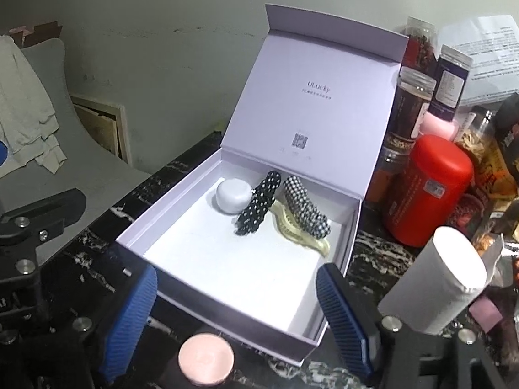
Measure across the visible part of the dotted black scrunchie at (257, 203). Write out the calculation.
True size ≈ 10.1 cm
Edge pixels: (241, 235), (277, 171)
Size in the image = sqrt((277 - 241)^2 + (235 - 171)^2) = 73 px
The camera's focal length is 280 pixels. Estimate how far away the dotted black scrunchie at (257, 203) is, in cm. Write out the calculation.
Depth = focal length * true size / size in the image = 280 * 10.1 / 73 = 38.7 cm
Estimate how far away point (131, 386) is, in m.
0.205
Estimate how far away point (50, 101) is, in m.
0.756
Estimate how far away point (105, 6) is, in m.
0.676
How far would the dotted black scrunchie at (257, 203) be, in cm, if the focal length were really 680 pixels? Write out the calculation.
Depth = focal length * true size / size in the image = 680 * 10.1 / 73 = 94.1 cm
